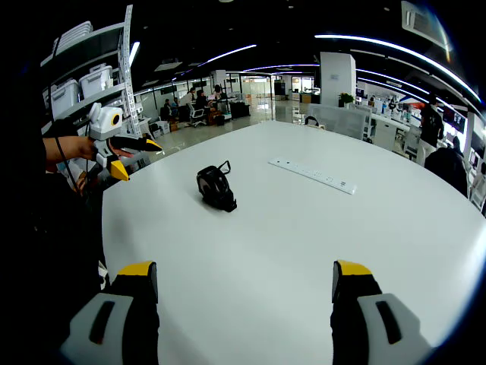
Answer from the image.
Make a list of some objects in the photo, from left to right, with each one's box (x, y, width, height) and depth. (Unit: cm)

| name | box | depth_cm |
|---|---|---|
| office chair | [187, 103, 20, 24] | 429.7 |
| black tape measure | [197, 160, 40, 52] | 34.0 |
| white power strip | [269, 157, 88, 38] | 38.3 |
| office chair | [308, 104, 61, 37] | 82.3 |
| green potted plant | [339, 93, 16, 15] | 247.9 |

